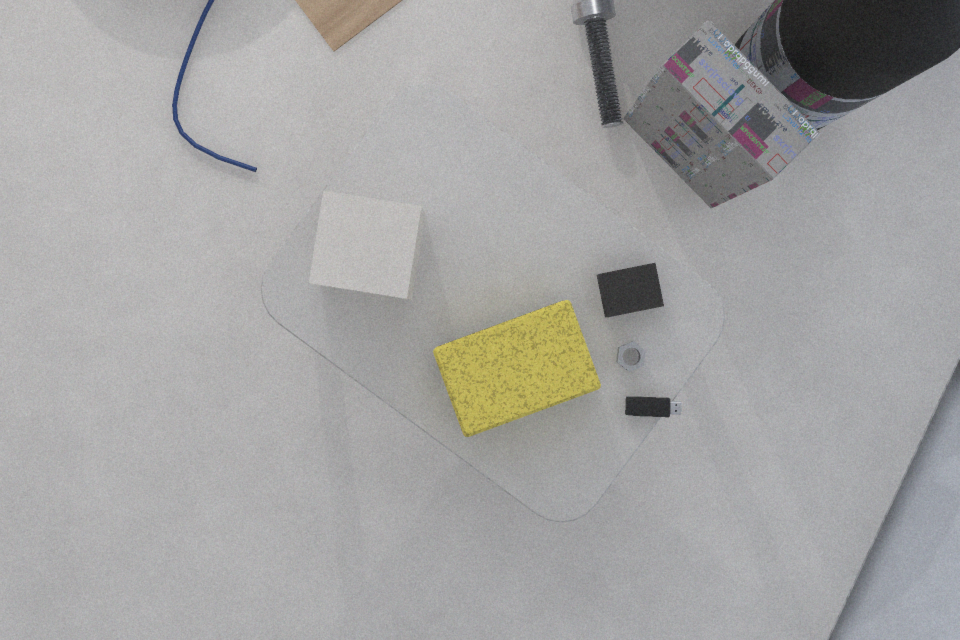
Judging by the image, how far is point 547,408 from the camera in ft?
2.437

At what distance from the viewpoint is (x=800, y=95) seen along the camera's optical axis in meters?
0.736

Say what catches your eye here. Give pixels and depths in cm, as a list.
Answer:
- sponge (516, 368): 70.8 cm
- box (718, 119): 68.1 cm

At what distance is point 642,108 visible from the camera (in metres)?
0.794

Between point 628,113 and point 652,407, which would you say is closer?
point 652,407

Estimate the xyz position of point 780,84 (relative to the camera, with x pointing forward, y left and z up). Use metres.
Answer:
(0.746, -0.185, 0.145)

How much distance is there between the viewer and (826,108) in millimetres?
742

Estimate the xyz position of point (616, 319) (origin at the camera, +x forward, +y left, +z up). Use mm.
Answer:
(743, -84, 0)

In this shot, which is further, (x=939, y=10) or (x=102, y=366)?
(x=102, y=366)

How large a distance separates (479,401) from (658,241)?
22.8 cm

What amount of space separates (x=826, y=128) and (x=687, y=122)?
7.14 inches

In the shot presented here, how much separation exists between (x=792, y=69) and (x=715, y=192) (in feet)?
0.404

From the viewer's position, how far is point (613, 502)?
86.5 cm

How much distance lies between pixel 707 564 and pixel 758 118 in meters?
0.343

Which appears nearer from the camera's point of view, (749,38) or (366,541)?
(749,38)

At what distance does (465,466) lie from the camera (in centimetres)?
86.5

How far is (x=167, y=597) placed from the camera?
0.866 m

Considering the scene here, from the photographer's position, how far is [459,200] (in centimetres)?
74.2
